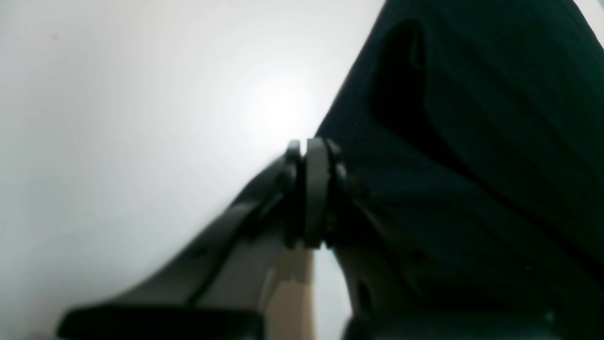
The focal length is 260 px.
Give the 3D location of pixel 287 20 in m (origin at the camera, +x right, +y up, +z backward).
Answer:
(-0.011, 0.082, -0.137)

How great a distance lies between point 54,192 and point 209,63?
8.2cm

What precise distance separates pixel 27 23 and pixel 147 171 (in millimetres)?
77

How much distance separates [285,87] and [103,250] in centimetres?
10.6

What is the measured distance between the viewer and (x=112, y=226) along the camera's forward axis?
0.102 meters

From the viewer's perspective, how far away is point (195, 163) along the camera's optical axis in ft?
0.373

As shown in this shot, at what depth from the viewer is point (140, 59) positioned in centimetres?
11.2

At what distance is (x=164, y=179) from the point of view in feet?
0.358

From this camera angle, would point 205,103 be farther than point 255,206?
Yes

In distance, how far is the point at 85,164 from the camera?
102 millimetres

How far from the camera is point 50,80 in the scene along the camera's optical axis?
102 mm

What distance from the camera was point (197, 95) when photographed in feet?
0.385

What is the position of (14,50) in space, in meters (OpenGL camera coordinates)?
(-0.117, 0.049, -0.099)

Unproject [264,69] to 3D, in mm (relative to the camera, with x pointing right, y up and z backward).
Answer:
(-21, 52, -129)

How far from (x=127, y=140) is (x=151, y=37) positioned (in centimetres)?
4.9

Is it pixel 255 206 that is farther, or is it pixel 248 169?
pixel 248 169

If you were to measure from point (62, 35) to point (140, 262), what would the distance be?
0.328 feet

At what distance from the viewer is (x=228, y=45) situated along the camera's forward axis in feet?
0.410

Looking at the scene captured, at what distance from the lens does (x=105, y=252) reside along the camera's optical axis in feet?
0.328

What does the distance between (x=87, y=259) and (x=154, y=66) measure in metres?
0.084
